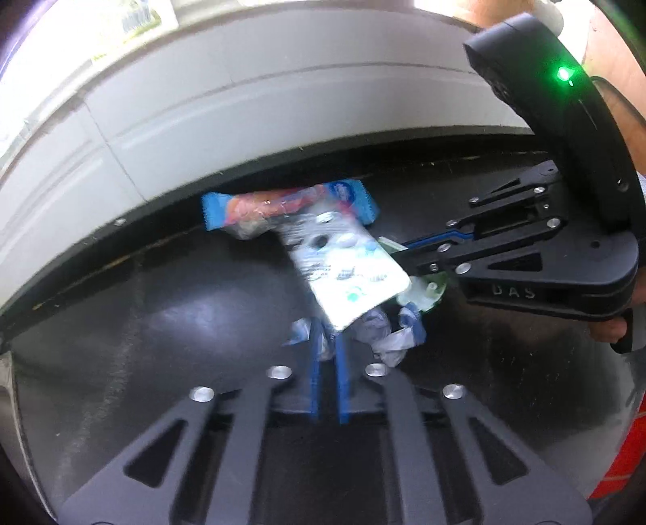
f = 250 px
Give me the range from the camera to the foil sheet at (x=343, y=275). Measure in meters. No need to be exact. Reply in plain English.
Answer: Measured from the camera, the foil sheet at (x=343, y=275) is 0.13 m away.
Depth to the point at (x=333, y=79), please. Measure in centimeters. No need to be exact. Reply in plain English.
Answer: From the lens, the point at (x=333, y=79) is about 16 cm away.
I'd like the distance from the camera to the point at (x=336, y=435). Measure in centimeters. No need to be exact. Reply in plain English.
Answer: The point at (x=336, y=435) is at a depth of 13 cm.
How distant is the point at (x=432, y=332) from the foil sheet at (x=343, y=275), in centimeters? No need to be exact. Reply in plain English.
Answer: In the real scene, the foil sheet at (x=343, y=275) and the point at (x=432, y=332) are separated by 9 cm, point to point.
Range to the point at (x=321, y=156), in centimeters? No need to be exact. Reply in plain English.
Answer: The distance from the camera to the point at (x=321, y=156) is 21 cm.
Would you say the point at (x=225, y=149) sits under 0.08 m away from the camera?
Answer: no
